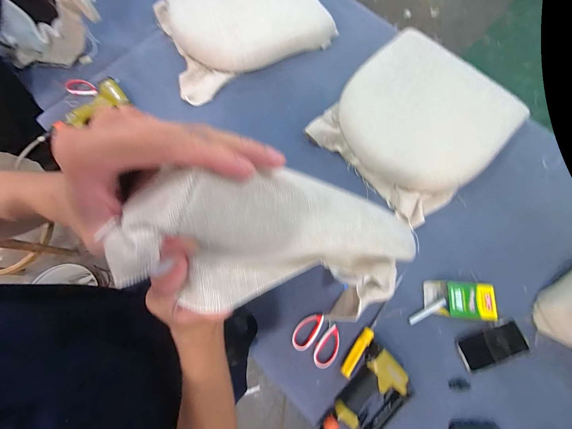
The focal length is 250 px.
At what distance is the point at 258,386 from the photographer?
48.44 inches

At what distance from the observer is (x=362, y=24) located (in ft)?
2.579

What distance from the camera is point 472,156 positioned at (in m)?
0.594

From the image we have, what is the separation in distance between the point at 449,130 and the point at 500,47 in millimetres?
1954

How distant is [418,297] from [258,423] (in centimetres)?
110.6

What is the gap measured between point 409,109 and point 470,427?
0.755 meters

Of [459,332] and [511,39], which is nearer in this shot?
[459,332]

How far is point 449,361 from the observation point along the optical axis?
59.5cm

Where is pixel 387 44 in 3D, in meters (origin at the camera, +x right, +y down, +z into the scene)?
(0.307, -0.517, 0.745)

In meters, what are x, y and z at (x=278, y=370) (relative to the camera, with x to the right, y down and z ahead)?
(-0.019, 0.377, 0.592)

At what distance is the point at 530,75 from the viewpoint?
1.803m

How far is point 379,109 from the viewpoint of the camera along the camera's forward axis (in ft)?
2.191

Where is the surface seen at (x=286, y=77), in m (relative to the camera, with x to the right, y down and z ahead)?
(0.001, -0.441, 0.788)

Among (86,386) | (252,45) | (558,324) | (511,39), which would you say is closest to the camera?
(86,386)

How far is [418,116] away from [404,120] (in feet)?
0.113

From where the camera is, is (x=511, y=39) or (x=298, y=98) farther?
(x=511, y=39)

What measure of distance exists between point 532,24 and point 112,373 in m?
2.838

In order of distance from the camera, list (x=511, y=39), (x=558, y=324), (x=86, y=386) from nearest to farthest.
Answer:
(x=86, y=386), (x=558, y=324), (x=511, y=39)

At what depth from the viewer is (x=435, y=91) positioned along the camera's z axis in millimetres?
657

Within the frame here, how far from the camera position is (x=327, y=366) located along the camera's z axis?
1.873ft

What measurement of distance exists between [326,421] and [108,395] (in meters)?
0.484

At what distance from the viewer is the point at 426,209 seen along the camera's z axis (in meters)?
0.670

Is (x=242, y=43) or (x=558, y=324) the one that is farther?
(x=242, y=43)
